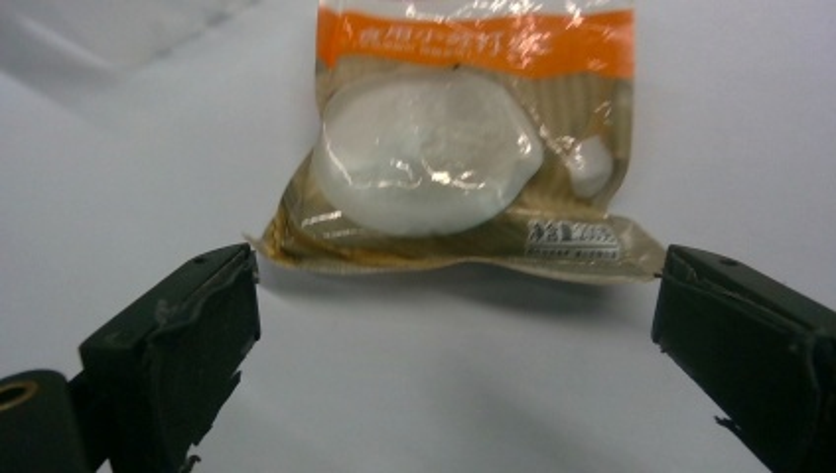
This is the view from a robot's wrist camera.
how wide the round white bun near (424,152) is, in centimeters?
I'd put it at 8.8 cm.
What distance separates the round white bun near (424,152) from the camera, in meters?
About 0.160 m.
